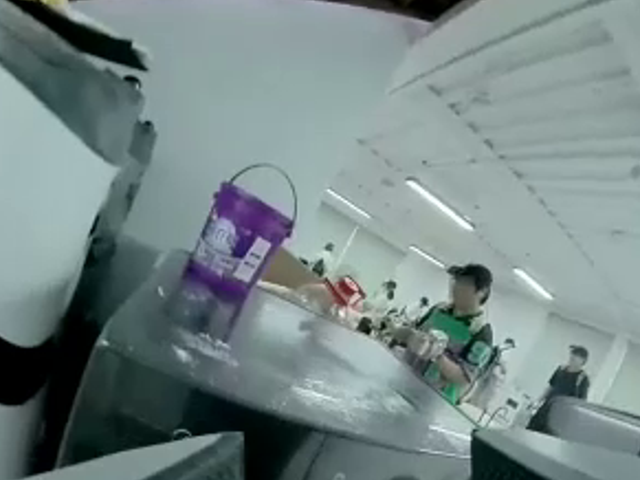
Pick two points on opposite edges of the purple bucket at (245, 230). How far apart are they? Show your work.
Physical span ≈ 13.3 cm
Edges: (211, 210), (276, 249)
Apparent span = √((276 − 211)² + (249 − 210)²) = 76 px
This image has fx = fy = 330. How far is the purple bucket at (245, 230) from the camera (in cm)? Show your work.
Distance from the camera = focal length × physical span ÷ apparent span = 330 × 13.3 ÷ 76 = 57.8 cm
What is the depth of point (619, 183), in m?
2.169
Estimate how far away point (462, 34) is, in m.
1.502
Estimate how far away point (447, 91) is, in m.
2.414
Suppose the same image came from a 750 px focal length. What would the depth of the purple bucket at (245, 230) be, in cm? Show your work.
Distance from the camera = focal length × physical span ÷ apparent span = 750 × 13.3 ÷ 76 = 131.2 cm
